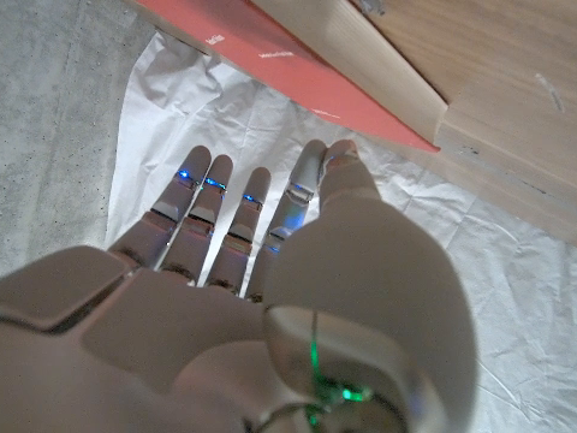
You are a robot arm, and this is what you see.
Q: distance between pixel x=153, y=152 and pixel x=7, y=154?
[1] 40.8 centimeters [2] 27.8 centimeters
2
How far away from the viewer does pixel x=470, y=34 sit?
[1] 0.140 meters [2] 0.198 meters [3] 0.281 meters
1
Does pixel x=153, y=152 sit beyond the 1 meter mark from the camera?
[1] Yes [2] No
2
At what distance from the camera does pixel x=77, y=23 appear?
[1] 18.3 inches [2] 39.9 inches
1
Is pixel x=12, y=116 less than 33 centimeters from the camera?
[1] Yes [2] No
2
